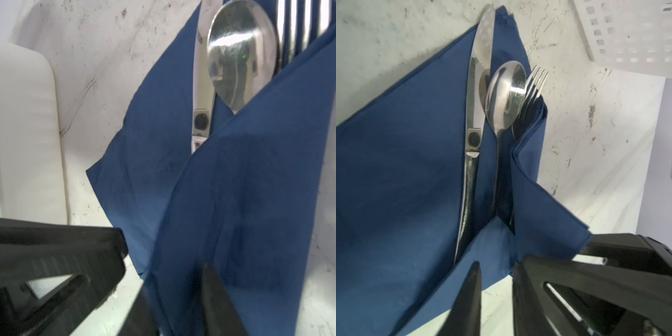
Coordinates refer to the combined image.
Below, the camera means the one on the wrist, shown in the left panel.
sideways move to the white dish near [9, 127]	17 centimetres left
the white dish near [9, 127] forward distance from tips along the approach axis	14 centimetres
